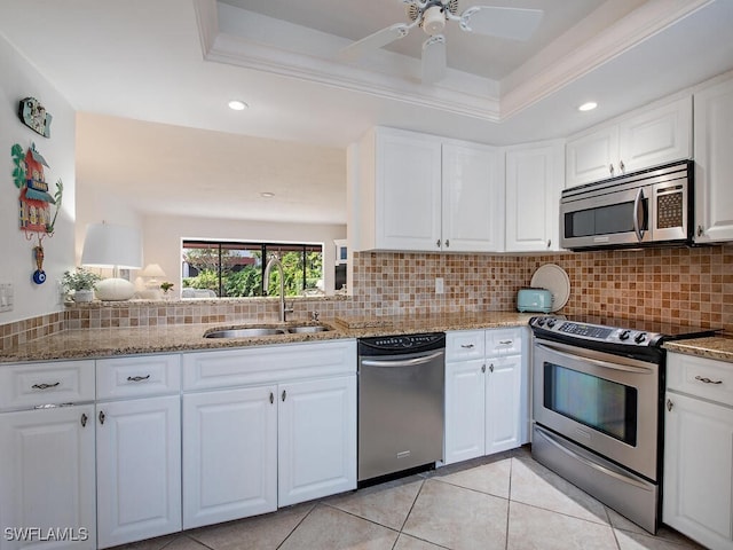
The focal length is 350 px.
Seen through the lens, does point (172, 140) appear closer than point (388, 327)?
No

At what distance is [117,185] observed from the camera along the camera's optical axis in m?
4.71

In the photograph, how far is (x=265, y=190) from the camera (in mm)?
5098

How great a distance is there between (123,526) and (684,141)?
3216 mm

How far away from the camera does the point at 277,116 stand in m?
2.13

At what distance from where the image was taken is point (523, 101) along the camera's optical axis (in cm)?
204

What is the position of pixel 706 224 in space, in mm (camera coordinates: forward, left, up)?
(1717, -1651, 248)

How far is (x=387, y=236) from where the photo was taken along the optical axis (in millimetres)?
2283

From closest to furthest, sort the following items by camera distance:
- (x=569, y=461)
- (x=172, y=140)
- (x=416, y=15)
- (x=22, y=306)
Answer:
(x=416, y=15)
(x=22, y=306)
(x=569, y=461)
(x=172, y=140)

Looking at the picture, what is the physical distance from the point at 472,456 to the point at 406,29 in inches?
90.8

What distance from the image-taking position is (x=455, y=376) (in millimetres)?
2156

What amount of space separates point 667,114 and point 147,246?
8.06 metres

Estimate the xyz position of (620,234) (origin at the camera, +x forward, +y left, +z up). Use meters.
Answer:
(2.04, -1.46, 0.23)

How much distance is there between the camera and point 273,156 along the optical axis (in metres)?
3.56

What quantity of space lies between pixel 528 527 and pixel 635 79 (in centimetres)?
223

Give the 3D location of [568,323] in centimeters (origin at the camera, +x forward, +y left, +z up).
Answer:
(210, -120, -29)

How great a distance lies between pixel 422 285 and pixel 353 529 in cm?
165

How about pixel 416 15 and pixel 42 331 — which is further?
pixel 42 331

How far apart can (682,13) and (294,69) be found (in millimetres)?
1562

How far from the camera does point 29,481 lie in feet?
4.58

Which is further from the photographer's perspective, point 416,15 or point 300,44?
point 300,44

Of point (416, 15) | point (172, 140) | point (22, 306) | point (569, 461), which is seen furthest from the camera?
point (172, 140)

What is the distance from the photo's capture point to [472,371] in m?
2.20
